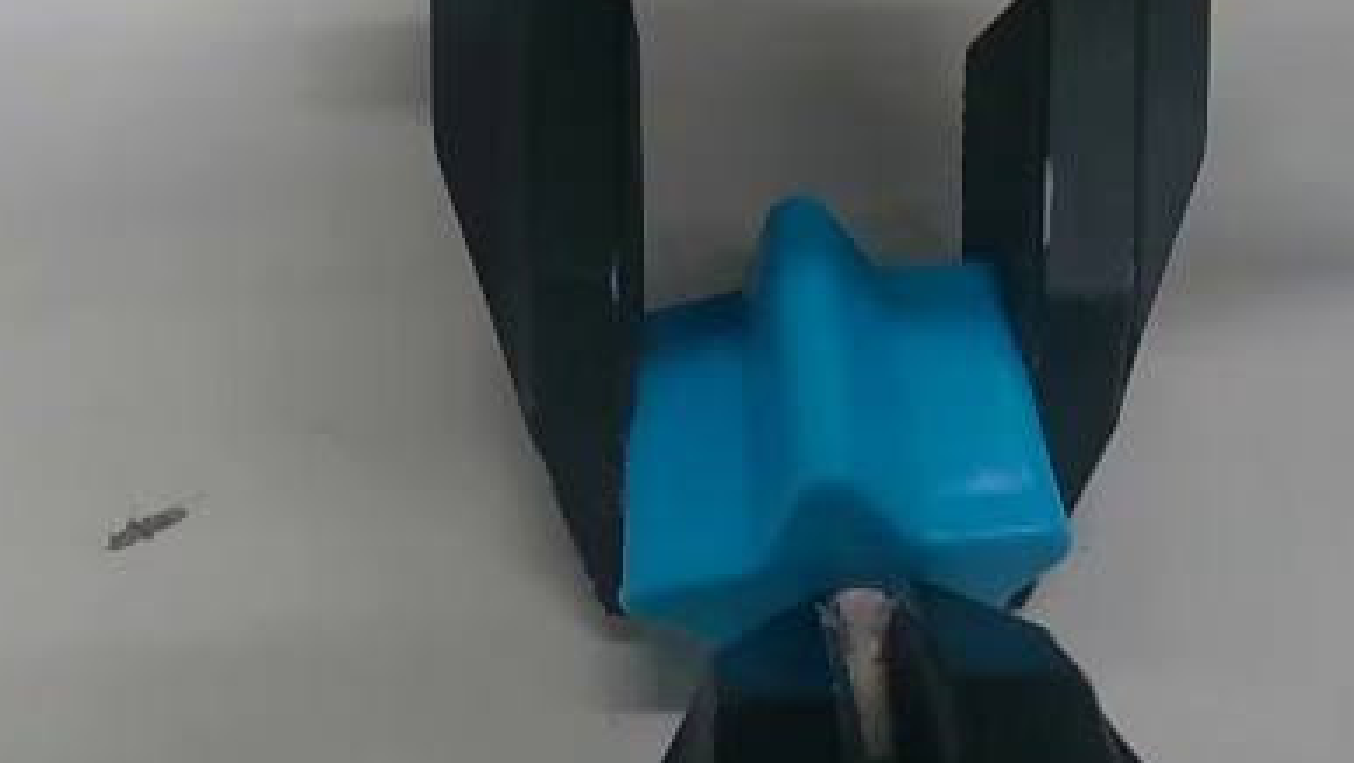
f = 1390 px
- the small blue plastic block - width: 31 mm
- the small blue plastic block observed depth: 96 mm
